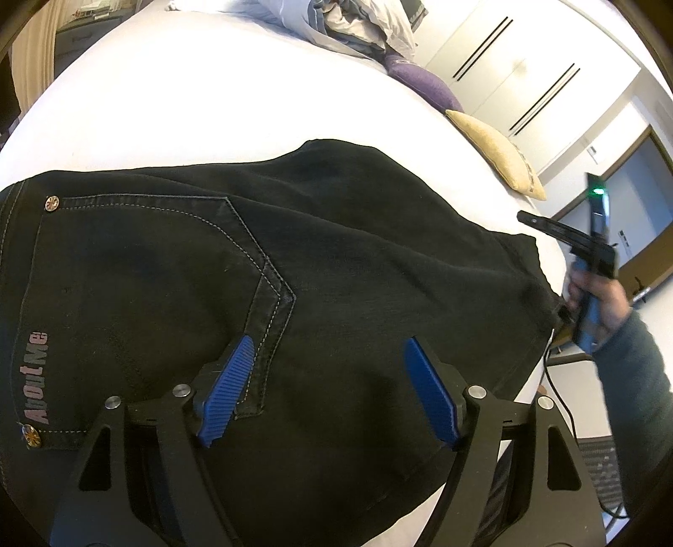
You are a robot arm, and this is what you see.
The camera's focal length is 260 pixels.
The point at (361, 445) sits 139 mm from the camera.
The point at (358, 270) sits 196 mm from the camera.
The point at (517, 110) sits 1650 mm from the camera.
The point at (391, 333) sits 187 mm from the camera.
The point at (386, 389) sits 162 mm from the camera.
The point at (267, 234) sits 173 mm from the camera.
